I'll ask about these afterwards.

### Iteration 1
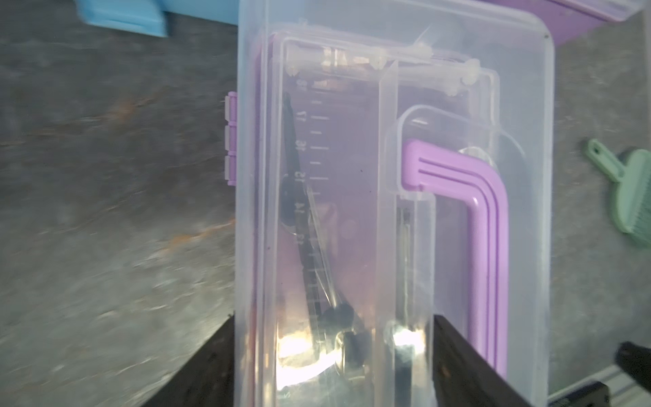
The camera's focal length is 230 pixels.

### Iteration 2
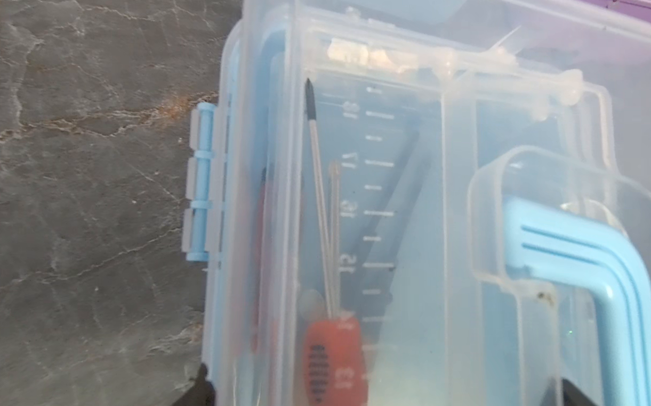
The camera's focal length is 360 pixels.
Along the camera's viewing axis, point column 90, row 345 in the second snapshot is 17.1 centimeters out.
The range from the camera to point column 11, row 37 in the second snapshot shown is 18.1 centimeters.
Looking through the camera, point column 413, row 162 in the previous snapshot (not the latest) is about 8.5 centimeters away.
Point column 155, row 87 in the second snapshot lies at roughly 19.0 centimeters from the camera.
